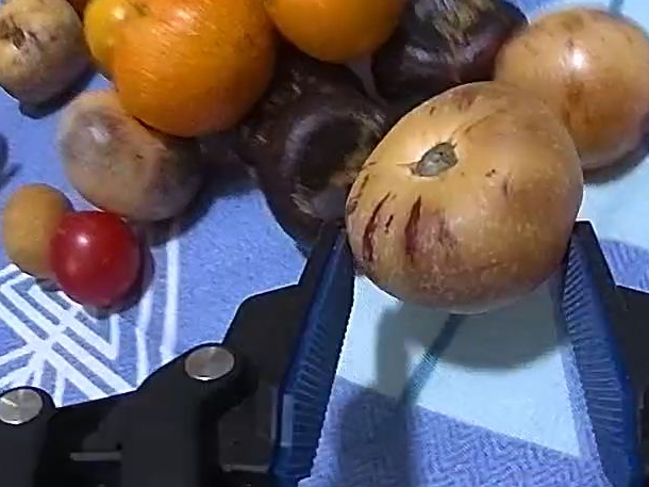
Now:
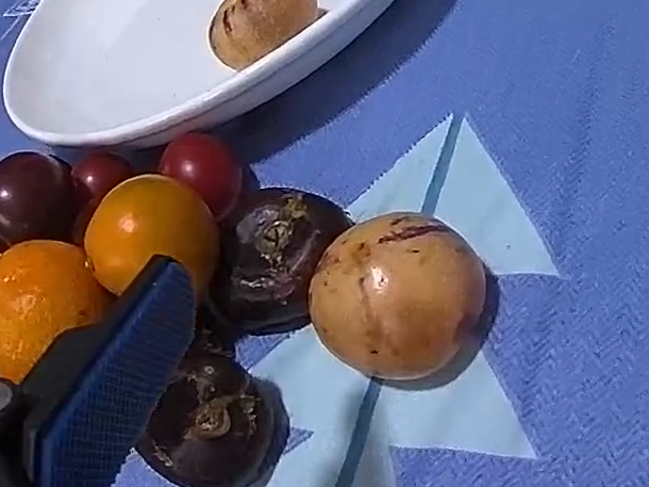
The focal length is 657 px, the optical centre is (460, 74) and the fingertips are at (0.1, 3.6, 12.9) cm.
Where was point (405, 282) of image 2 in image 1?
[614, 54]
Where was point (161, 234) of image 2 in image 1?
out of view
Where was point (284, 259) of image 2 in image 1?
[465, 39]
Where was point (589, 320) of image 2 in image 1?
out of view
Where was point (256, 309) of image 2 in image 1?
[424, 83]
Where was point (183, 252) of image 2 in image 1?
[372, 3]
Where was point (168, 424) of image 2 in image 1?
[319, 164]
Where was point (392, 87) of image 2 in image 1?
out of view
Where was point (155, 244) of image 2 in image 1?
out of view
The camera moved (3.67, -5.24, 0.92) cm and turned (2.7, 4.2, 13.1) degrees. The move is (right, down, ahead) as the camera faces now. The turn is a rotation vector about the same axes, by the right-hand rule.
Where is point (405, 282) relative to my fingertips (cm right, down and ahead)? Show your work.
Same point in image 1: (614, 54)
Lens distortion: small
Without the rotation = (614, 54) rotated by (-2.7, -4.2, -13.1) degrees = (559, 56)
Parallax in y = 56 - 282 = -226 px
Pixels from centre = 56 - 74 = -18 px
Depth = (focal length × move down - pixels from centre × move ahead) / parallax = (657 × (-5.24) - (-18) × 0.92) / (-226) = (-3442.68 - (-16.56)) / (-226) = -3426.12 / (-226) = 15.2 cm
Right of the camera ≈ -1.3 cm
Down from the camera ≈ 5.0 cm
Offset = (right, down, depth) - fingertips = (-1.3, 5.0, 15.2) - (0.1, 3.6, 12.9) = (-1.4, 1.4, 2.3) cm
If I closed now, would that point be between the fingertips? no
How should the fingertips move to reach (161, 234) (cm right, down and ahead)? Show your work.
Same point in image 1: out of view, so can't triangulate
Depth ≈ 15.7 cm
Right of the camera ≈ -7.9 cm
Down from the camera ≈ 4.2 cm
Offset = (right, down, depth) - fingertips = (-7.9, 4.2, 15.7) - (0.1, 3.6, 12.9) = (-8.0, 0.6, 2.8) cm
If I closed now, would that point be between the fingertips? no
